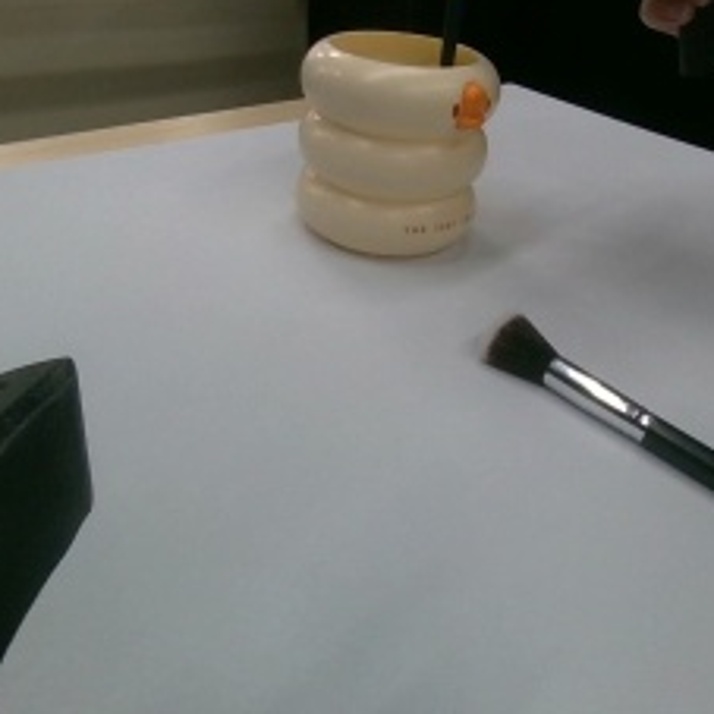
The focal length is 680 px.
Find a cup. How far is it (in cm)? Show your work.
Position in the image: (391, 136)
Endpoints: (299, 139), (484, 149)
Apparent size = sqrt((484 - 299)**2 + (149 - 139)**2) = 185 px
Real size ~ 9.4 cm
Depth = focal length * real size / apparent size = 680 * 9.4 / 185 = 34.6 cm
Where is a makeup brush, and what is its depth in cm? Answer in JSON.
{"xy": [520, 353], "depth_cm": 28.3}
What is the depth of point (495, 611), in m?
0.195
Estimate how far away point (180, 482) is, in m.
0.223
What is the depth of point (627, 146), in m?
0.564
